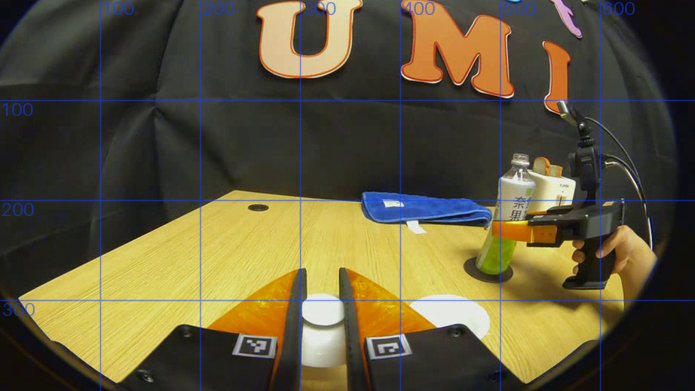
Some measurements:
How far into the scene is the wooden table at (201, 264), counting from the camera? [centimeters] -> 30.5
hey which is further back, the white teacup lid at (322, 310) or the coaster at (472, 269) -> coaster
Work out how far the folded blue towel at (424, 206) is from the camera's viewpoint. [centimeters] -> 64.4
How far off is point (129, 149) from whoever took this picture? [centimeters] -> 42.7
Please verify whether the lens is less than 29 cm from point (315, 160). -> nope
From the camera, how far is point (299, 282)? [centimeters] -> 13.0
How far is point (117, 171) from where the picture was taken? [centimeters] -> 39.1
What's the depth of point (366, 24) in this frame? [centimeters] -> 50.9
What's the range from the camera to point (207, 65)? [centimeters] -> 53.6
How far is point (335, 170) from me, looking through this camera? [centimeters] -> 70.2
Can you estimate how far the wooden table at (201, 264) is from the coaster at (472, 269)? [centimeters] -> 44.7
